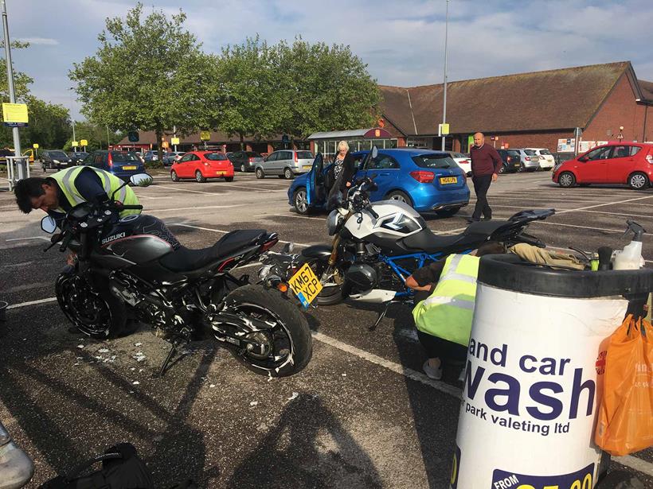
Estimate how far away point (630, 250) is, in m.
1.962
